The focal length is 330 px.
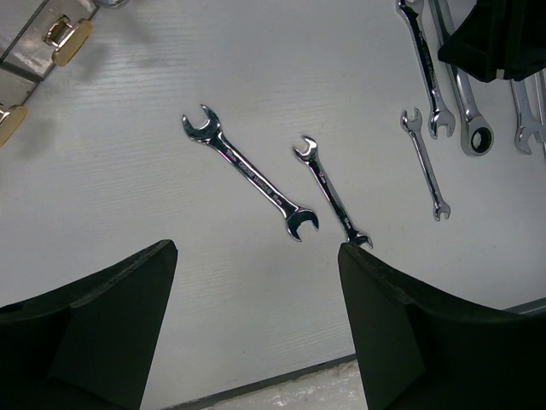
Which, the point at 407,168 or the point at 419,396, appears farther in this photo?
the point at 407,168

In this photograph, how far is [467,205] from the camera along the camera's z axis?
39.1 centimetres

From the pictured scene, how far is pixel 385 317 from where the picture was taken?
3.66 inches

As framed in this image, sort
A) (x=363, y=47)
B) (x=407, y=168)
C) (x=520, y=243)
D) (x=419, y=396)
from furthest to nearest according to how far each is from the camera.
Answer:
(x=520, y=243), (x=407, y=168), (x=363, y=47), (x=419, y=396)

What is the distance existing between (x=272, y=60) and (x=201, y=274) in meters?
0.215

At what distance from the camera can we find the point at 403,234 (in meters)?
0.377

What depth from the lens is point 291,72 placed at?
0.313 m

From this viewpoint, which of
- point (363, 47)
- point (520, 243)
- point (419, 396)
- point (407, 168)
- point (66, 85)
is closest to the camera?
point (419, 396)

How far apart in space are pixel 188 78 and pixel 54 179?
145 millimetres

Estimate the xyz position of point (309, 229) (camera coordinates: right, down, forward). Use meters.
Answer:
(0.041, 0.020, 0.348)

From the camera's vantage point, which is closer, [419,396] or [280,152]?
[419,396]

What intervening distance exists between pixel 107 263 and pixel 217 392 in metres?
0.183

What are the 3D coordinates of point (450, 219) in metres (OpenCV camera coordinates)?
(0.213, 0.011, 0.389)

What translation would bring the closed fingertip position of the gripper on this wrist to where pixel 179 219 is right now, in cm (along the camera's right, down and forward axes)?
(-8.0, -0.8, 16.5)

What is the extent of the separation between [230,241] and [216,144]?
3.71 inches

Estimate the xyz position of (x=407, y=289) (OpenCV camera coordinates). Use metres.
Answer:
(0.038, 0.021, 0.090)

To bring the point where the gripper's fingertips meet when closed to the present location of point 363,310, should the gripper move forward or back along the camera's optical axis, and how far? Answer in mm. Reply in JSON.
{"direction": "back", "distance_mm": 35}

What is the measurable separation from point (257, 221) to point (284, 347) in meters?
0.147

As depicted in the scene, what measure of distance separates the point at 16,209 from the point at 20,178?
0.027 m

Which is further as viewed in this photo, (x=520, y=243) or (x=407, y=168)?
(x=520, y=243)

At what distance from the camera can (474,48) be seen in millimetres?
301

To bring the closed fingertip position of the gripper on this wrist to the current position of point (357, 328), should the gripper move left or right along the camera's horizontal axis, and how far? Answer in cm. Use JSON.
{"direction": "right", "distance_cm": 3.8}

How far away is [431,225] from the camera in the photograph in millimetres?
384

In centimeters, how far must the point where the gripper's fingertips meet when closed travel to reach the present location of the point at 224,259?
19.0

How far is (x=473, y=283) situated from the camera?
0.415m

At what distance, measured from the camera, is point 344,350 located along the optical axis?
1.273ft

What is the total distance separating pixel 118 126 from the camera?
287 mm
